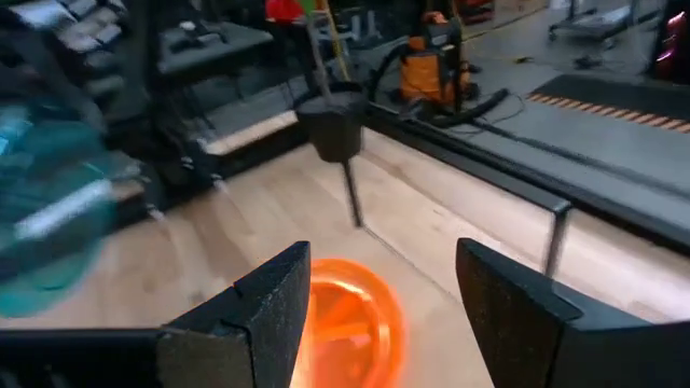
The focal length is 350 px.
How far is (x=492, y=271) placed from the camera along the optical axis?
3.29 inches

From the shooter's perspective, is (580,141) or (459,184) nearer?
(459,184)

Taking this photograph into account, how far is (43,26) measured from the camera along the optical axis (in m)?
0.29

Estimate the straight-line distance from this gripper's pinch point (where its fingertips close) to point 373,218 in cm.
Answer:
34.4

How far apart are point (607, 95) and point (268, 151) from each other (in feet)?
8.86

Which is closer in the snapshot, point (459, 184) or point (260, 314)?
point (260, 314)

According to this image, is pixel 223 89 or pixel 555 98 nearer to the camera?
pixel 555 98

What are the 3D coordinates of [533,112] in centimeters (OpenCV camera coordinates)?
(125.3, -57.8, 243.2)

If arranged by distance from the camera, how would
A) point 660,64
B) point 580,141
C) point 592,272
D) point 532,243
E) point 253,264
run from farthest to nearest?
point 660,64, point 580,141, point 253,264, point 532,243, point 592,272

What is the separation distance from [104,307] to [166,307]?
88 mm

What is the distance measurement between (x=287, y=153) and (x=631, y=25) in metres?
3.84

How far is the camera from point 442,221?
42.2 centimetres

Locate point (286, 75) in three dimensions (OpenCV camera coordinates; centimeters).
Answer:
(-69.6, -125.7, 368.4)

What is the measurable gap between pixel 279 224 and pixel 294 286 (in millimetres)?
403

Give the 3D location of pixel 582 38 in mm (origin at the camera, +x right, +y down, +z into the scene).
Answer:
(2217, -1520, 3363)

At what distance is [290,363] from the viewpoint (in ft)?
0.28

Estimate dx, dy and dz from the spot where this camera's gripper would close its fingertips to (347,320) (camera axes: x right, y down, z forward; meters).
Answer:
(-0.014, 0.081, 0.172)

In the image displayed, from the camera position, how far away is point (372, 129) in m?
0.65

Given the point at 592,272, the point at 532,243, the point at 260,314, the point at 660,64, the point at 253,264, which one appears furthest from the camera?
the point at 660,64

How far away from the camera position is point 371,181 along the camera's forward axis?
520 mm

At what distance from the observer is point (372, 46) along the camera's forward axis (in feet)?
11.68

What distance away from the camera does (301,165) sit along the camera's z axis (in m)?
0.60

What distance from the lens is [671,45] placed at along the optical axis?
229.1 centimetres

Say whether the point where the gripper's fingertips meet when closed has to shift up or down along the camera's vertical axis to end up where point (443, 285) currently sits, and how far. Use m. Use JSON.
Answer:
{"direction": "down", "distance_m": 0.070}

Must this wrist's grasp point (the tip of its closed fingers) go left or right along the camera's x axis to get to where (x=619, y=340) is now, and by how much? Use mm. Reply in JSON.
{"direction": "right", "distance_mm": 27}

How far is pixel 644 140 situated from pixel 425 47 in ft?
4.71

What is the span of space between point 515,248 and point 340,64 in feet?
10.09
